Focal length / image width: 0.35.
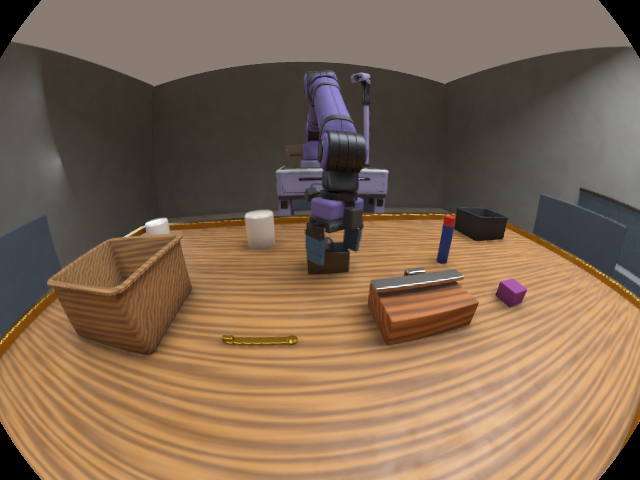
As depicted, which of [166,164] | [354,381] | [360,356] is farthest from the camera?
[166,164]

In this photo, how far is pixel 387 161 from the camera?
13.673ft

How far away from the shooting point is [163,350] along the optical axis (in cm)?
24.4

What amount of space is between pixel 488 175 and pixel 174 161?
600.5 cm

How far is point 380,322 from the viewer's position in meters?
0.30

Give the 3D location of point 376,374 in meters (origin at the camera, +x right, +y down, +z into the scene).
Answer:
(0.070, 0.167, 0.234)

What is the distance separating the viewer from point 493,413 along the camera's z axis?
143mm

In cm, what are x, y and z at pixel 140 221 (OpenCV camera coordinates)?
(-339.6, -35.0, 322.5)

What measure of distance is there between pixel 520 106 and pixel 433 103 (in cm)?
214.0

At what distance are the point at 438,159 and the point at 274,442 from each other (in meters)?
5.29

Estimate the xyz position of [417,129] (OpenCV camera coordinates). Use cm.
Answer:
(205.5, -232.9, 396.5)

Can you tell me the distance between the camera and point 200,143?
361.7 centimetres

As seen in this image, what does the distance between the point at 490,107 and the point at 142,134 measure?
644.8 centimetres

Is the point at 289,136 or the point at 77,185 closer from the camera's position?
the point at 77,185

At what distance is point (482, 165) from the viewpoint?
3131mm

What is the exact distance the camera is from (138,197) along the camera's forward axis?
123.31 inches

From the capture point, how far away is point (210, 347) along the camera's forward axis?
0.879ft

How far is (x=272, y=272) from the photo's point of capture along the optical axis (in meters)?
0.48

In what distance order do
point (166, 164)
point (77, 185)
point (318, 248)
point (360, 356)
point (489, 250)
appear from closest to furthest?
1. point (360, 356)
2. point (318, 248)
3. point (489, 250)
4. point (77, 185)
5. point (166, 164)

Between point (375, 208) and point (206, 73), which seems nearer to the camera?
point (375, 208)

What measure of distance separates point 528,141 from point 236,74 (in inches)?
201.84

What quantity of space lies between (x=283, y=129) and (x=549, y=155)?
442.1cm

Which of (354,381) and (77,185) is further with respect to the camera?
(77,185)
